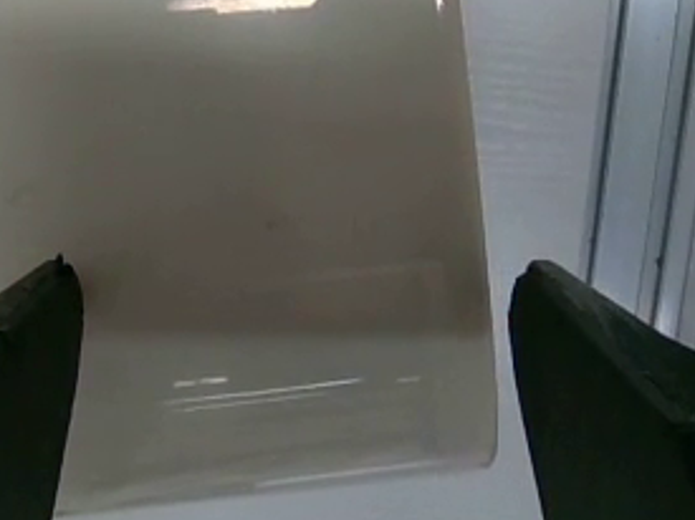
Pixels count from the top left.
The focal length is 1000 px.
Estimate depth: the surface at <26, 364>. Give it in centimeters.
around 12.0 cm
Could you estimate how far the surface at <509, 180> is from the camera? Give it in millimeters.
around 407 mm
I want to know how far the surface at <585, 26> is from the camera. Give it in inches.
around 15.2 in
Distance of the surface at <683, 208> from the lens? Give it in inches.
around 16.9 in
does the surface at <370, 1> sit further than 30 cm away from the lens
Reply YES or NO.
NO
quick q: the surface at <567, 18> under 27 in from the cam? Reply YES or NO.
YES
